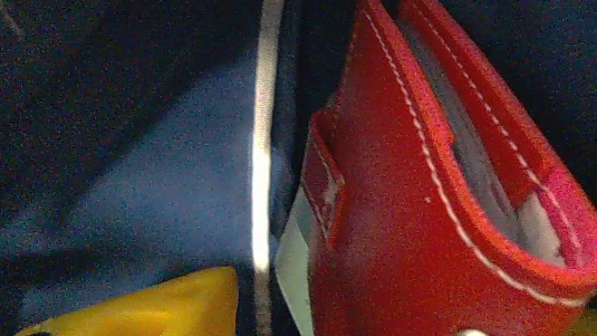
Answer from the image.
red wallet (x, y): 425,195
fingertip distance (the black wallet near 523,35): Not visible
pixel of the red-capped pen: Not found
